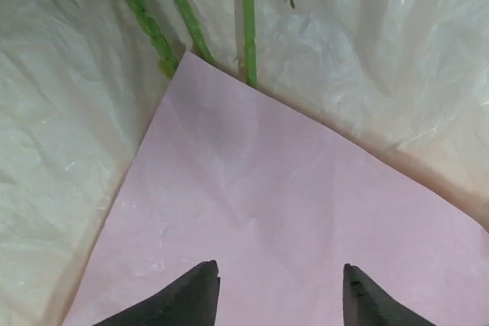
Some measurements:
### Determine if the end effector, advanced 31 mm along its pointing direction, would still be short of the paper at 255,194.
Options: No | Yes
Yes

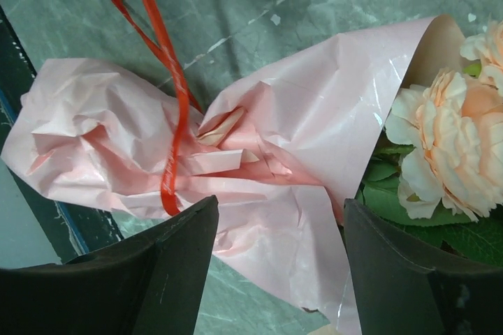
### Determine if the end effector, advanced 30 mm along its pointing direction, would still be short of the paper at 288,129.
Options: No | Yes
Yes

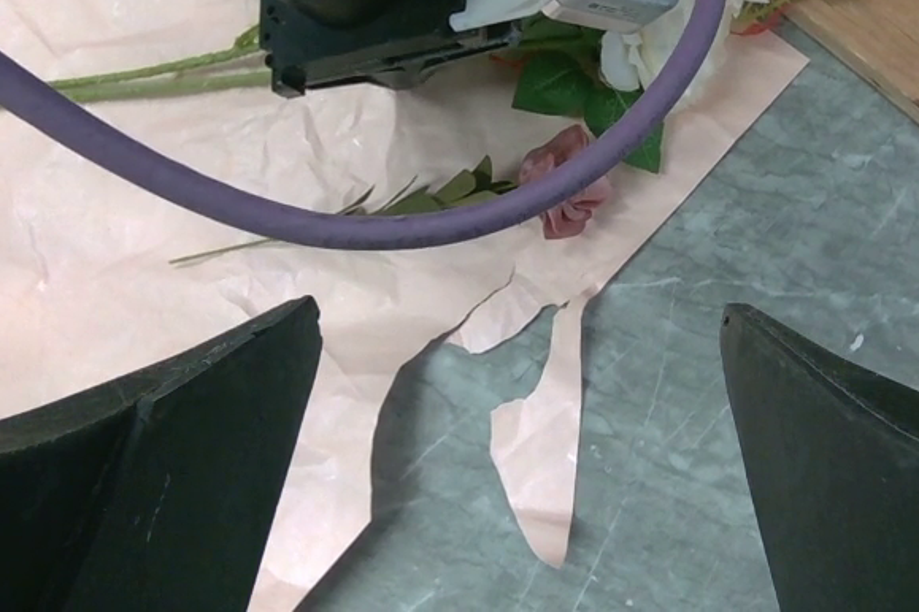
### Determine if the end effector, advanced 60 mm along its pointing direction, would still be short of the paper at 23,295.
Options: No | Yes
Yes

